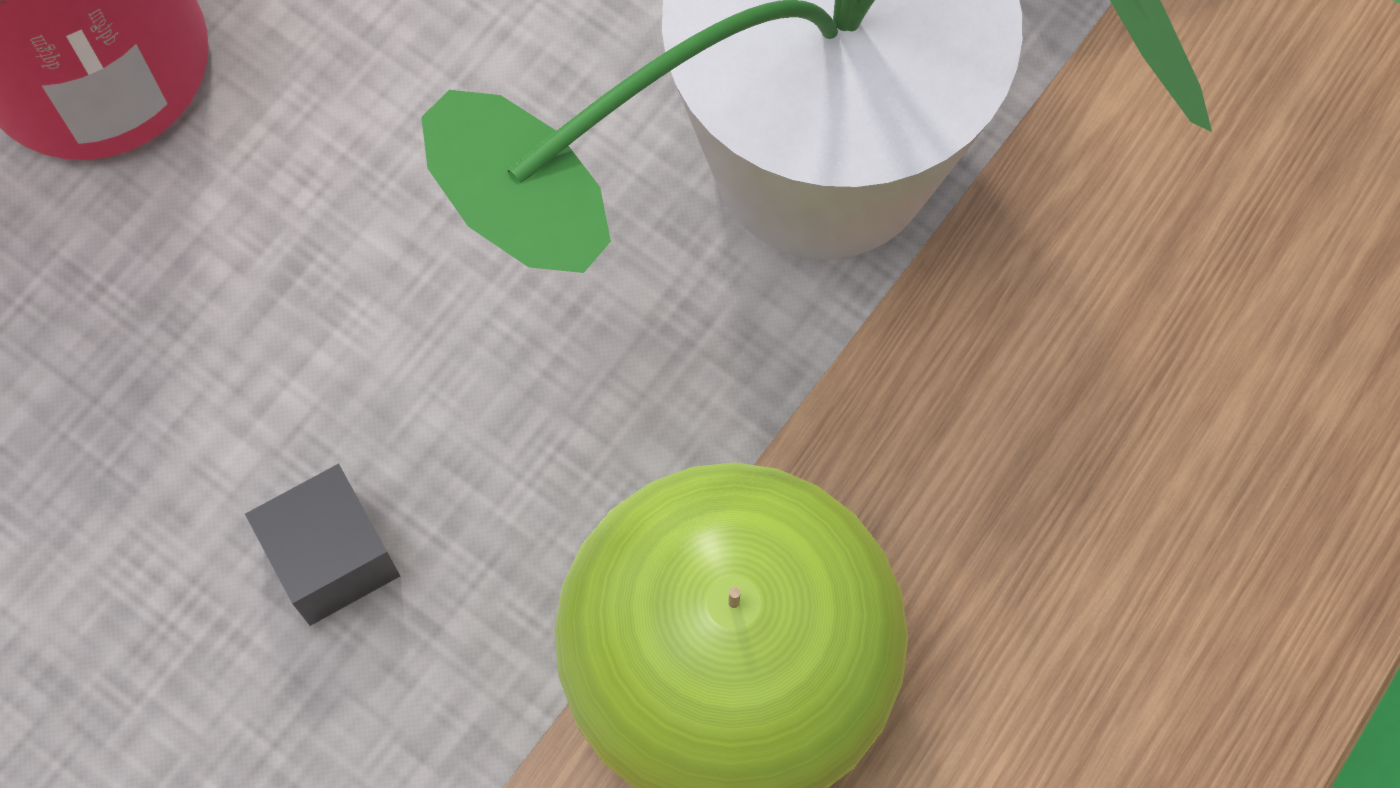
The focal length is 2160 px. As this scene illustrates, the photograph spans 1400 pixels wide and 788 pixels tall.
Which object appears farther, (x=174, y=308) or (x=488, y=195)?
(x=174, y=308)

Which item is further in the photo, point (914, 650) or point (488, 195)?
point (914, 650)

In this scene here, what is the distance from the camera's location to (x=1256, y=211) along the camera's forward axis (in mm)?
592

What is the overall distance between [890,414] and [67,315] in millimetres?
223

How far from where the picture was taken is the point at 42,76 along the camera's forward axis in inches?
21.33

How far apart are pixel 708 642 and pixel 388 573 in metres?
0.11

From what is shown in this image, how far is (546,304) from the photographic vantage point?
0.58m

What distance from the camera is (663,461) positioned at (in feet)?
1.87

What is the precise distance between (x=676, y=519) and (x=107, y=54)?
0.19 m

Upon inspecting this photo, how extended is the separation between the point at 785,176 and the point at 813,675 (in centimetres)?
11.8

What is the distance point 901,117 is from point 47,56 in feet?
0.69

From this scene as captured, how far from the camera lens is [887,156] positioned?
51.1 cm

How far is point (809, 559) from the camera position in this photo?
485 mm

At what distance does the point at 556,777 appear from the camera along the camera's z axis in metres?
0.54

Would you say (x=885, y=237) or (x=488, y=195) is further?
(x=885, y=237)

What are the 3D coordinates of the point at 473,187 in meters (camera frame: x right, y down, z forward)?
(-0.046, -0.042, 0.439)

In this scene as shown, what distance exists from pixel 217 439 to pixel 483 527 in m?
0.07

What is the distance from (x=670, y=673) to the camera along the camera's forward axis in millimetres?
477

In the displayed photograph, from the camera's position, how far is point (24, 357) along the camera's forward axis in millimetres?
577

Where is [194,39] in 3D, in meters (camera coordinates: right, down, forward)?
(-0.137, -0.096, 0.584)

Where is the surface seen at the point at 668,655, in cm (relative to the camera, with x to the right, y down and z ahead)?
(-0.7, 5.8, 47.7)
